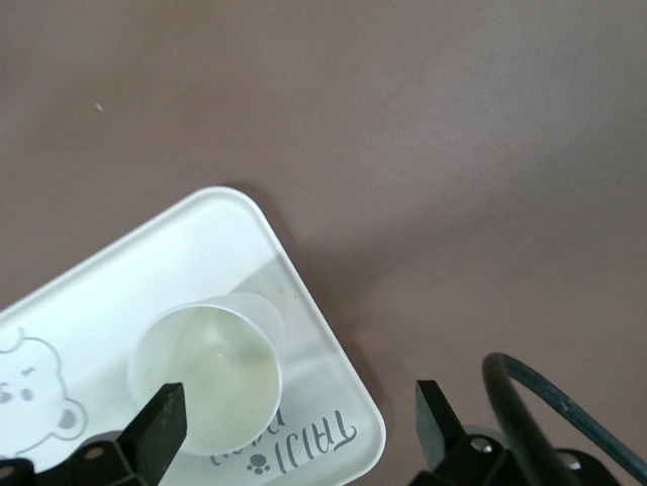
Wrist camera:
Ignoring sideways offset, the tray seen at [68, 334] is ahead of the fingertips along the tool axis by 12 cm.
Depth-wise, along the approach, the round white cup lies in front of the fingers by 10 cm.
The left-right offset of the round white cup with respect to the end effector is 6 cm to the left.
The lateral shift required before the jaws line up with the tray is 17 cm to the left.
